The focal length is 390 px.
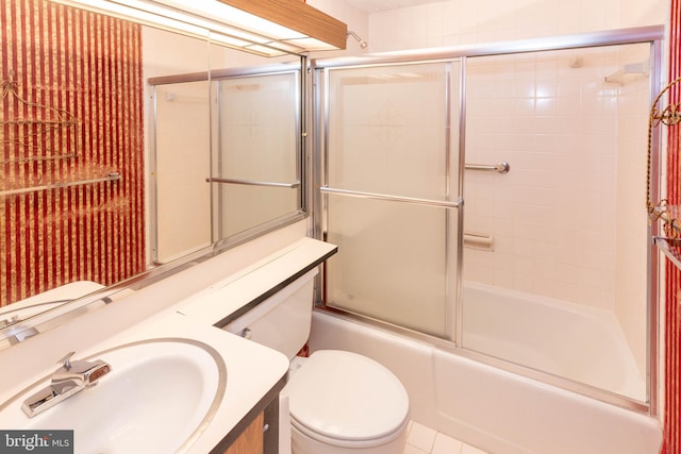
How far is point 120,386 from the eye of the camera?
0.91 m

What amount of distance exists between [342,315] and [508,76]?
1786 mm

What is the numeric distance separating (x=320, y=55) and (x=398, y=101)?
62 centimetres

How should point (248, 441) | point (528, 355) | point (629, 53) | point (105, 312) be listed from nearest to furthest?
point (248, 441) → point (105, 312) → point (629, 53) → point (528, 355)

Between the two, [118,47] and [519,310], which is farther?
[519,310]

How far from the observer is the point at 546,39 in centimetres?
149

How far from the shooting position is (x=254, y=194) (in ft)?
5.80

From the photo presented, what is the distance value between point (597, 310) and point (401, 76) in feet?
5.81

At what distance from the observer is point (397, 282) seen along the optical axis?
2.00 m

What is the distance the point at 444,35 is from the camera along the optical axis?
259 cm

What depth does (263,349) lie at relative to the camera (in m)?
1.02

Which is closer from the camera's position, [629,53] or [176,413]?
[176,413]

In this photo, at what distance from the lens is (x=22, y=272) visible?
0.91m

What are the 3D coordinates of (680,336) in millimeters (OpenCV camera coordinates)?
(1090, 352, 1260)

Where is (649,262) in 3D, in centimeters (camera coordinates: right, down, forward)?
(113, 13, 144)

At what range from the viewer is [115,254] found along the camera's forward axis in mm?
1113

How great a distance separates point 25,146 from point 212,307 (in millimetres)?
646

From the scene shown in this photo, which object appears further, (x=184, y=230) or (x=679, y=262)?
(x=184, y=230)

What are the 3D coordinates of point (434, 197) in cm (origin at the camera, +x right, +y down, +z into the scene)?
(43, -14, 180)

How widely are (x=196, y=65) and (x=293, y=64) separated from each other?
0.63 meters

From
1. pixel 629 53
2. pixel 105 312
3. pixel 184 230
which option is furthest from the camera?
pixel 629 53

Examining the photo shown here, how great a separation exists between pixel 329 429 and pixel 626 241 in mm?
1720

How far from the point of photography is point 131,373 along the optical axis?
94cm
